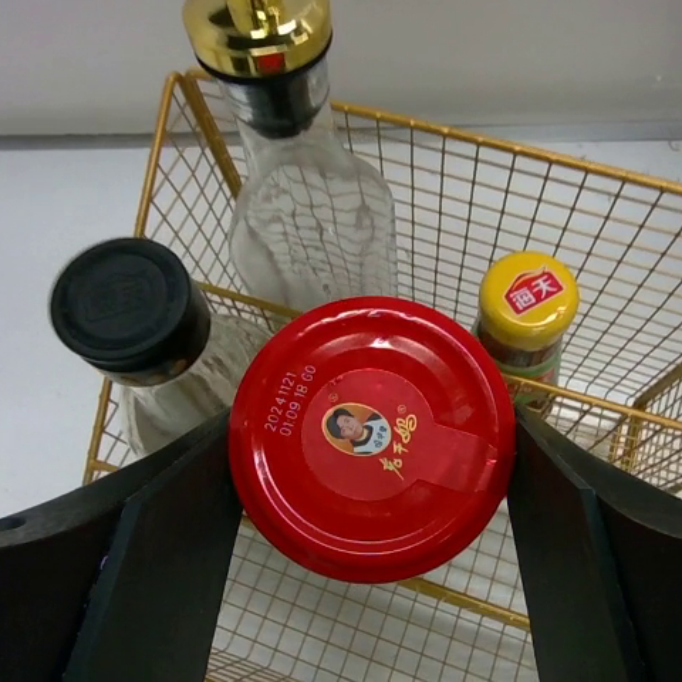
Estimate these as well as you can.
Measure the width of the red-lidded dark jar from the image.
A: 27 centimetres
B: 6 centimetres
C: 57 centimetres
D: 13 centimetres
B

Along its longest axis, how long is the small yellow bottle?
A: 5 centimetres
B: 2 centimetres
A

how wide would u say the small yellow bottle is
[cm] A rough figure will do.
3 centimetres

